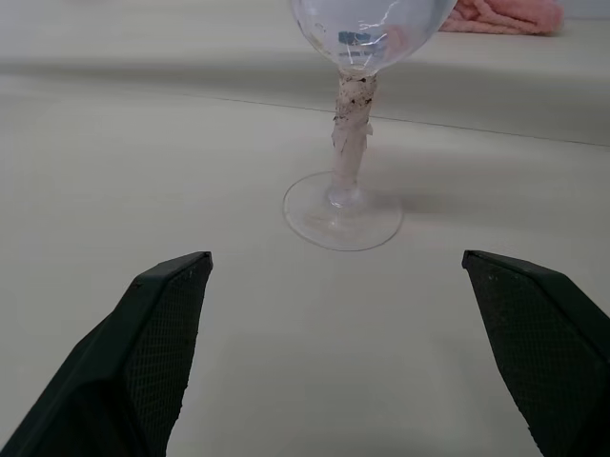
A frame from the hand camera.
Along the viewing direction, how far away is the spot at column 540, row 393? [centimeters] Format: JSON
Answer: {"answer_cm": 7.1}
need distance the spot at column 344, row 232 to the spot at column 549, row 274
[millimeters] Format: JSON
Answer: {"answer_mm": 139}
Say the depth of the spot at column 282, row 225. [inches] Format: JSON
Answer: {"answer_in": 8.5}
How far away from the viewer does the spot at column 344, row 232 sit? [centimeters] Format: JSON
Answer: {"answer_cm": 21.2}
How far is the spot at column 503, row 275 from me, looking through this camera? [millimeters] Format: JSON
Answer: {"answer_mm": 84}
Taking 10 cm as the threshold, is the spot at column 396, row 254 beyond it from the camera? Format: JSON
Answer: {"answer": true}
